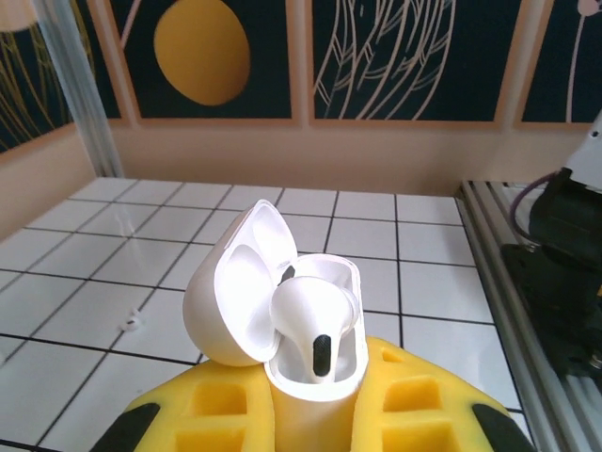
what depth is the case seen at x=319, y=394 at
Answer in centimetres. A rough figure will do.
Estimated at 7 centimetres.
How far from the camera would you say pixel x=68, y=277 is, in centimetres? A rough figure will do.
About 49 centimetres from the camera.
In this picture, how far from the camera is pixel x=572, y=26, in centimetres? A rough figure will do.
Maybe 54 centimetres.
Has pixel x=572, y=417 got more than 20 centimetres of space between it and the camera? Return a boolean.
True
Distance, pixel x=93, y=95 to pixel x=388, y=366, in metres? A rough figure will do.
~0.82 metres
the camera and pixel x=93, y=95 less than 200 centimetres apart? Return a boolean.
True
